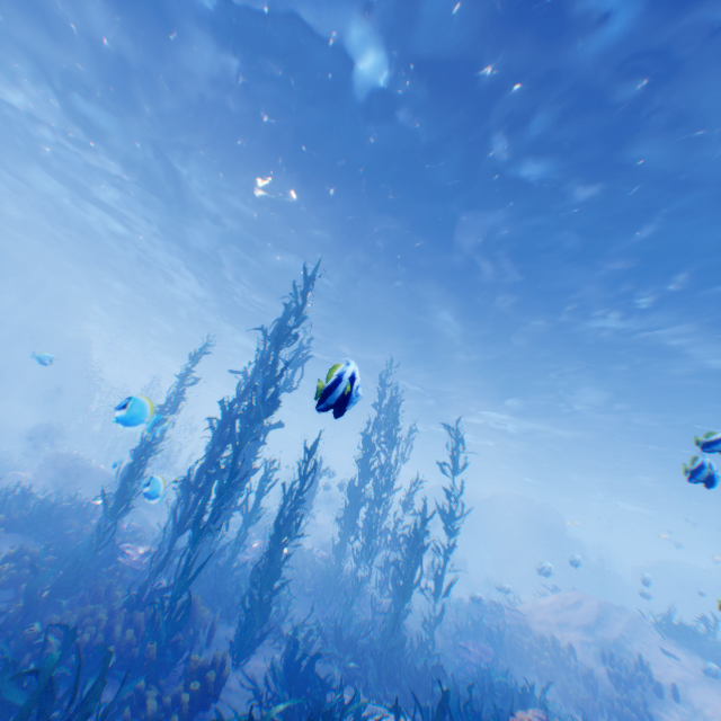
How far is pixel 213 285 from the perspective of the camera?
21.1m

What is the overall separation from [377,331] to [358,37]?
13.3 meters

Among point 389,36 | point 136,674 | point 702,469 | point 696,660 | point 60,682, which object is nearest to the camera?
point 702,469

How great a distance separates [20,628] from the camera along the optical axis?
555 centimetres

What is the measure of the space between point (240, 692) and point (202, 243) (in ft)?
55.3

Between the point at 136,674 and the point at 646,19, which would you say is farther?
the point at 646,19

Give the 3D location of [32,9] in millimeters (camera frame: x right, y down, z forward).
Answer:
(-8661, -9255, 9508)

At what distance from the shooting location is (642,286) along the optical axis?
11.5 m

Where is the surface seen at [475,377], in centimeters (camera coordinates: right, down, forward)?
(687, 104, 2144)

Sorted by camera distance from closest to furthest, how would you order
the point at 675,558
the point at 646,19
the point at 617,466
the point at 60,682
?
the point at 60,682
the point at 646,19
the point at 617,466
the point at 675,558

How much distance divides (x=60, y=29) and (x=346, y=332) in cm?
1552

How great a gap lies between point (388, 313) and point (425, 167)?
27.5 feet

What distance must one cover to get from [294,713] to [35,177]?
22.6 m

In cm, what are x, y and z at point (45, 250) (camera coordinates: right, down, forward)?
(-2115, -738, 2422)

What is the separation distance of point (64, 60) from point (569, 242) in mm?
15895

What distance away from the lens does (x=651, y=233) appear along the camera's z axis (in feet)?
32.2

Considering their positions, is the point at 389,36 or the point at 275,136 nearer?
the point at 389,36

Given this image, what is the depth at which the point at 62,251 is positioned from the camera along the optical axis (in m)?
23.5

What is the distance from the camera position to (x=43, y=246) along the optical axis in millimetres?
23641

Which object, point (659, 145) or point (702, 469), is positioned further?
point (659, 145)

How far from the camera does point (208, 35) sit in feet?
28.7

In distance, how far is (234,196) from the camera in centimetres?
1363

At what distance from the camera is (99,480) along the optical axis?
56.3 ft
